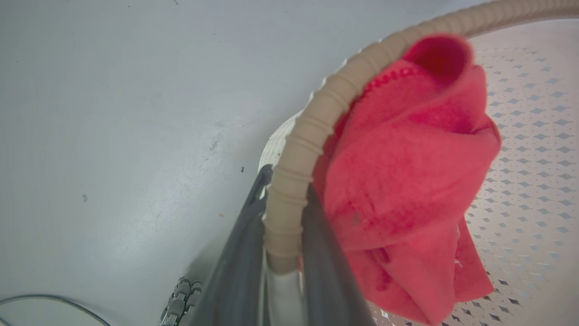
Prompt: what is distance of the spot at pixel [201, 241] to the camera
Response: 16.3 inches.

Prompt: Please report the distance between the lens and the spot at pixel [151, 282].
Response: The spot at pixel [151, 282] sits about 15.8 inches away.

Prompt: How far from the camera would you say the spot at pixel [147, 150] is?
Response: Its depth is about 15.2 inches.

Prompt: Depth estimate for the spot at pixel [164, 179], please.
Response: Somewhere near 15.8 inches.

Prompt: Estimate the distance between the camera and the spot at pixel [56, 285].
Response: I'd estimate 14.6 inches.

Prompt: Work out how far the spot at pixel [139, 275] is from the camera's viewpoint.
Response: The camera is 15.6 inches from the spot at pixel [139, 275].

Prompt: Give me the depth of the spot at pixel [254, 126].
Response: About 16.4 inches from the camera.

